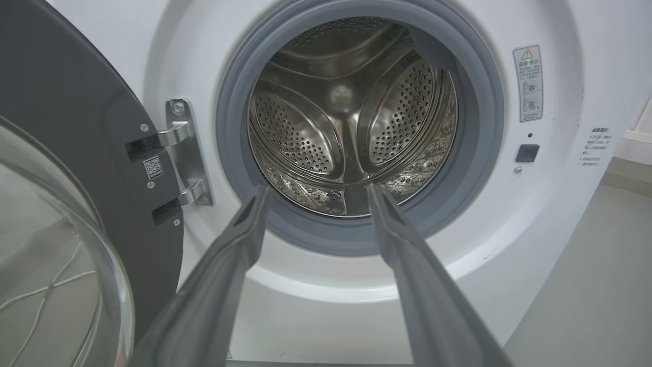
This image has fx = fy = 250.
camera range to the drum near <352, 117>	65.9 cm.
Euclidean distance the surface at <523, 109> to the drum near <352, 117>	42.2 cm.
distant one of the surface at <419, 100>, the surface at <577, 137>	The surface at <419, 100>.
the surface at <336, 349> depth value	47.4 cm.
